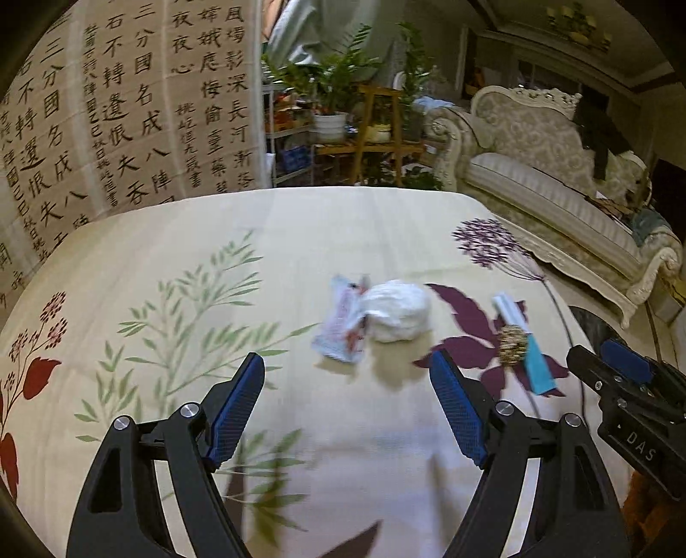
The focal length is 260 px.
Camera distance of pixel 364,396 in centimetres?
14.9 centimetres
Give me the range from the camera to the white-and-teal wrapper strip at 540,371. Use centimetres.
15.3 centimetres
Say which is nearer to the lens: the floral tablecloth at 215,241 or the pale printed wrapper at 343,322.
The pale printed wrapper
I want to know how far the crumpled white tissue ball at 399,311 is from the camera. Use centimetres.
15.5 centimetres
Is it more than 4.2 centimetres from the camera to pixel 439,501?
Yes
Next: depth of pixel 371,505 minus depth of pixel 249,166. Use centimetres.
-77.8 centimetres
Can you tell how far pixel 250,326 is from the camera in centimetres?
18.3 centimetres
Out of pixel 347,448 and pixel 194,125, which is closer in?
Pixel 347,448
